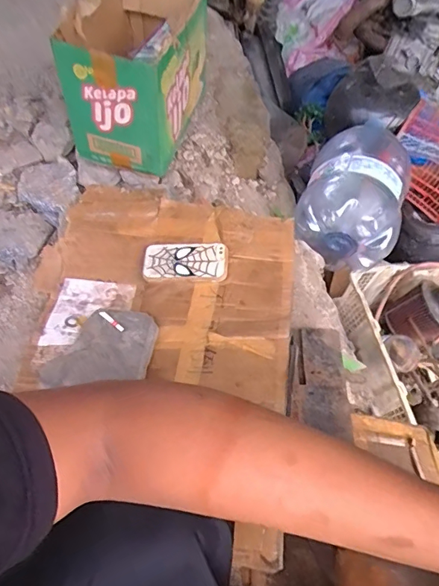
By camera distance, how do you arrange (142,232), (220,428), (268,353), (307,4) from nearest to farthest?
1. (220,428)
2. (268,353)
3. (142,232)
4. (307,4)

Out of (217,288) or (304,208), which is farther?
(304,208)

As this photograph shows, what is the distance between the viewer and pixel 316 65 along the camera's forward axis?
1.78 meters

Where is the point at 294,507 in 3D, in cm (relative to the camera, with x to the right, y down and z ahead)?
(4.3, 12.3, 25.1)

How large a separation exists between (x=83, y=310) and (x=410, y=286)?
861 mm

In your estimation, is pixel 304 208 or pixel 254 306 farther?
pixel 304 208

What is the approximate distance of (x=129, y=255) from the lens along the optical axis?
87.2cm

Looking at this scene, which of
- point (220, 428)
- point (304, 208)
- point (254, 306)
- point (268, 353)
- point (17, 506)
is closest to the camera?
point (17, 506)

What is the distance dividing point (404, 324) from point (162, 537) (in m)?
1.01

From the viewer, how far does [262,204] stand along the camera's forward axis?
1169mm

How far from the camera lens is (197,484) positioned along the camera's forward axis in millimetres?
258

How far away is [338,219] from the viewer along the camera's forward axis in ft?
3.23

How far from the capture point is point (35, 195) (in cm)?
99.7

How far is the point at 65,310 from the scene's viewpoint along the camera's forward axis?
82.7 centimetres

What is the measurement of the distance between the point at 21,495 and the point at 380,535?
7.62 inches

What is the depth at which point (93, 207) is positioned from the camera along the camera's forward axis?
0.92 m

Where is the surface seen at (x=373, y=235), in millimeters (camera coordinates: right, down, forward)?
(358, -133, 1028)

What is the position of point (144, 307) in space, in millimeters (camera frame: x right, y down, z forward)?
(-141, 27, 832)

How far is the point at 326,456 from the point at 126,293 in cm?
63.7

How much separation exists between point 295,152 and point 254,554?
118.8 cm

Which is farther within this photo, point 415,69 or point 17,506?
point 415,69

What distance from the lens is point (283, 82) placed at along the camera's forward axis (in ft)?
5.55

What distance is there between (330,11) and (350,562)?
6.928 feet
